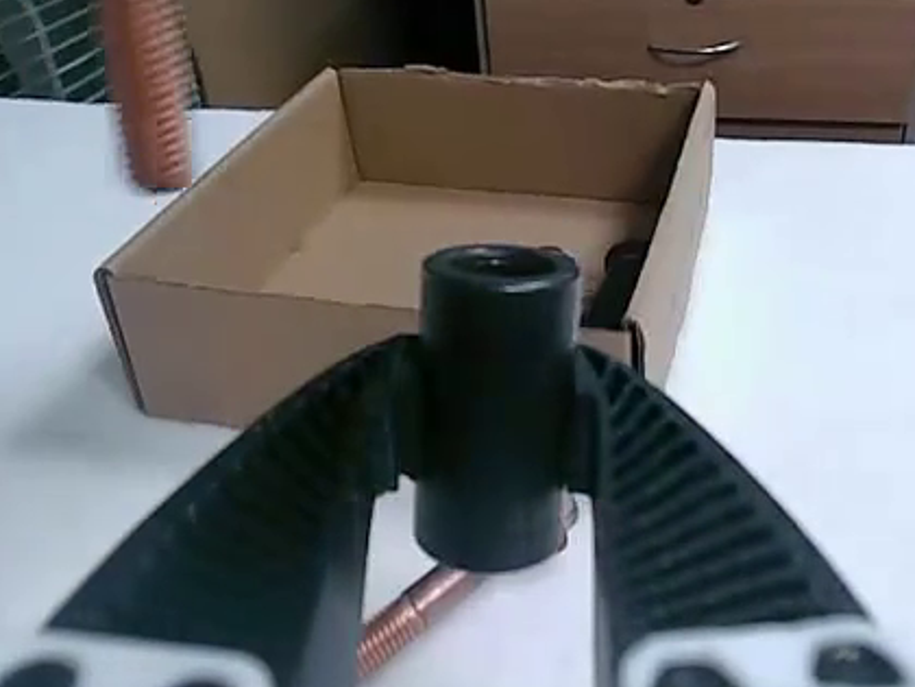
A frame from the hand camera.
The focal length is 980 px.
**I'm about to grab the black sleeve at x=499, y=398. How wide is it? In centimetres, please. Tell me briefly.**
The black sleeve at x=499, y=398 is roughly 1.9 centimetres across.

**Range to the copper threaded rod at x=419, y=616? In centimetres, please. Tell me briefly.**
From the lens, the copper threaded rod at x=419, y=616 is about 22.0 centimetres away.

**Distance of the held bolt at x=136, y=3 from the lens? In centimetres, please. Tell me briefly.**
From where the picture was taken, the held bolt at x=136, y=3 is about 12.1 centimetres away.

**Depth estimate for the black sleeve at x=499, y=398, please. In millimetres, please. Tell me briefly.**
In camera coordinates, the black sleeve at x=499, y=398 has a depth of 121 millimetres.

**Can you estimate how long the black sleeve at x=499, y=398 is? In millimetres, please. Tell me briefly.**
Lengthwise, the black sleeve at x=499, y=398 comes in at around 42 millimetres.

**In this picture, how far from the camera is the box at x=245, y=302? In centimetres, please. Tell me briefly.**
From the viewpoint of this photo, the box at x=245, y=302 is 26.3 centimetres away.

